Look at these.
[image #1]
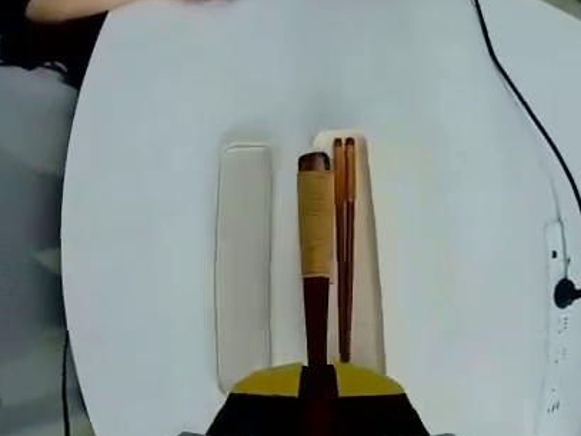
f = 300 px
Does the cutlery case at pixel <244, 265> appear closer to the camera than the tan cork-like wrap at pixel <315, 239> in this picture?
nope
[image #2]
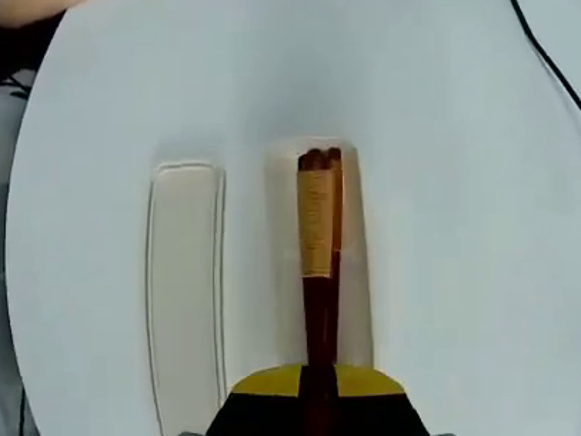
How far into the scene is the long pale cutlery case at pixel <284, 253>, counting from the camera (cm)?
18.1cm
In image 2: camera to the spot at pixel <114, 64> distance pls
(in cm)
22.2cm
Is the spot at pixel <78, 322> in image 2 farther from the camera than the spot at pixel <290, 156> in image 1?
nope
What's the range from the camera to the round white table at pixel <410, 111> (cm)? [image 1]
29.0cm
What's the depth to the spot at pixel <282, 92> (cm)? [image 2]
20.0cm
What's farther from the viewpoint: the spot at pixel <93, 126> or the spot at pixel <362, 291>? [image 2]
the spot at pixel <93, 126>
